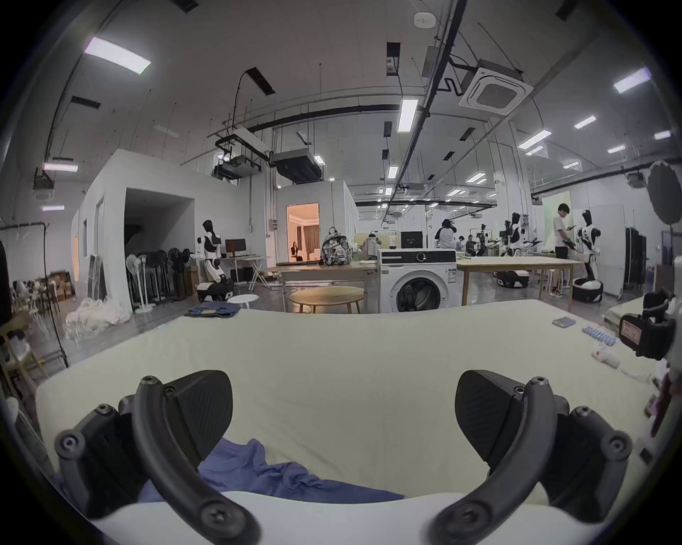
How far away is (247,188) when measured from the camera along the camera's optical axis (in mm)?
5781

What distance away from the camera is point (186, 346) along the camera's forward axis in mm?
551

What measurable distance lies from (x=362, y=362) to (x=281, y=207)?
6.82 metres

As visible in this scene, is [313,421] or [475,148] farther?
[475,148]

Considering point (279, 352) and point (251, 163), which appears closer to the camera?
point (279, 352)

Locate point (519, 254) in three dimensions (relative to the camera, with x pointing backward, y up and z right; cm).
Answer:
(-317.6, 38.3, 373.8)

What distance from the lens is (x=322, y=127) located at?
580.6 centimetres

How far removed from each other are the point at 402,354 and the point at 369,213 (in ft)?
26.39

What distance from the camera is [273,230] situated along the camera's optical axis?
6351 millimetres

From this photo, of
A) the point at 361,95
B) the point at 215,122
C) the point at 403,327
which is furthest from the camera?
the point at 215,122

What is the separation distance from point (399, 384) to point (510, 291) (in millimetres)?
4489

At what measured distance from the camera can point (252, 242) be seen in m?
5.96

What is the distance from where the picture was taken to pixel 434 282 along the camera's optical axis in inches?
55.42

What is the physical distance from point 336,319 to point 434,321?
445mm

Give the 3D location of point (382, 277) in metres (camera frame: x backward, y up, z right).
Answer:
(-1.451, -0.031, 0.297)

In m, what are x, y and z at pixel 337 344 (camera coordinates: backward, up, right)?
(-0.663, -0.245, -0.014)

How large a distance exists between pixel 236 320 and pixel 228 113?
20.955ft

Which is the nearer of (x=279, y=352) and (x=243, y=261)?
(x=279, y=352)

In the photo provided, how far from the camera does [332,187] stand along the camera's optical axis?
6.28 metres

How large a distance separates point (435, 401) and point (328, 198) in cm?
660.1

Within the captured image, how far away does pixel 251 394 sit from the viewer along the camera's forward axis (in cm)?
38.5

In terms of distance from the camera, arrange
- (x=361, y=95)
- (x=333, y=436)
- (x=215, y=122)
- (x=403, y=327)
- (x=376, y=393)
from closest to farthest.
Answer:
(x=333, y=436) → (x=376, y=393) → (x=403, y=327) → (x=361, y=95) → (x=215, y=122)

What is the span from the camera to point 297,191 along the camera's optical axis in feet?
21.03
